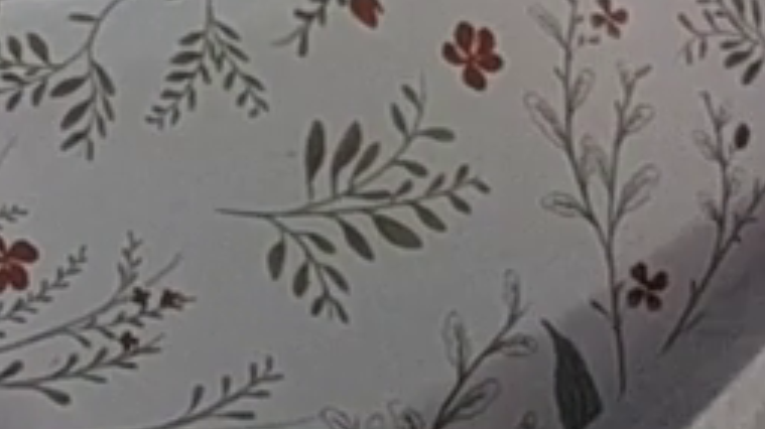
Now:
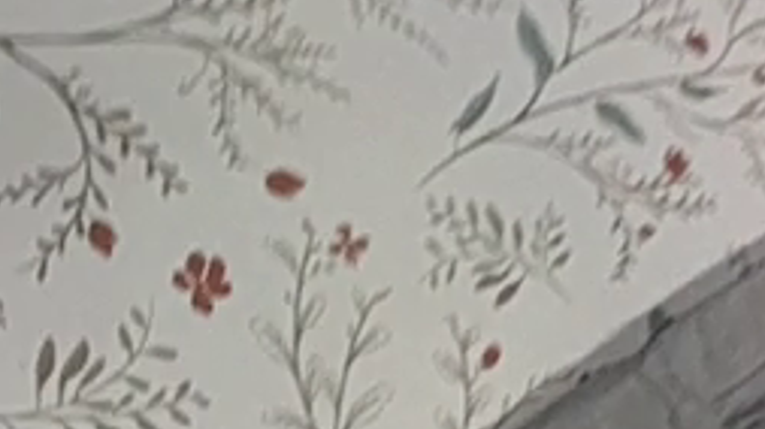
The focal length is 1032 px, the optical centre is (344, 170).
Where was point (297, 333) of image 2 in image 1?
[569, 111]
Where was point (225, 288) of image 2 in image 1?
[496, 62]
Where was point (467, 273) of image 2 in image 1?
[716, 49]
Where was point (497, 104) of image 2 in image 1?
out of view
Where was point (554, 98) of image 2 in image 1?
out of view
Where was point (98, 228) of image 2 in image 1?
out of view
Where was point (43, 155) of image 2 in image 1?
out of view
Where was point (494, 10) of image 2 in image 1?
out of view
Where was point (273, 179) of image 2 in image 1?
out of view
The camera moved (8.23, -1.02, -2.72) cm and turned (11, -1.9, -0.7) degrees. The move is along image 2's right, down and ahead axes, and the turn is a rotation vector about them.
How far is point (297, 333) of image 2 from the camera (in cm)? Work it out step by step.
Match in image 1: (569, 111)
Lens distortion: small
Corrected for the turn = (569, 111) rotated by (-11, 1.9, 0.7) degrees = (607, 313)
Disparity in x = 607 - 297 = 310 px
Pixels from centre = 607 - 344 = 263 px
Depth = (focal length · move right - pixels from centre · move ahead) / disparity = (1032 · 8.23 - 263 · (-2.72)) / 310 = (8493.36 - (-715.36)) / 310 = 9208.72 / 310 = 29.7 cm
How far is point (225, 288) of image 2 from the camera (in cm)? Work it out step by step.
Match in image 1: (496, 62)
Lens distortion: small
Corrected for the turn = (496, 62) rotated by (-11, 1.9, 0.7) degrees = (531, 263)
Disparity in x = 531 - 225 = 306 px
Pixels from centre = 531 - 344 = 187 px
Depth = (focal length · move right - pixels from centre · move ahead) / disparity = (1032 · 8.23 - 187 · (-2.72)) / 306 = (8493.36 - (-508.64)) / 306 = 9002 / 306 = 29.4 cm
